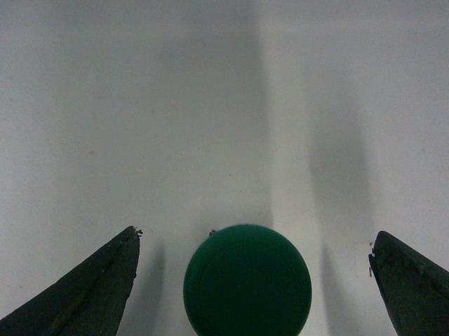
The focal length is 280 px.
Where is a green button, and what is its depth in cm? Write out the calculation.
Pixel: (248, 286)
Opposite edges: (184, 280), (310, 280)
Size in pixels = 310 - 184 = 126 px
Real size ~ 3.8 cm
Distance = focal length * real size / size in pixels = 280 * 3.8 / 126 = 8.4 cm
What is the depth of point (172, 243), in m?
0.162
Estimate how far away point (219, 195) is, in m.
0.170
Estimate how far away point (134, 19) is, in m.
0.202
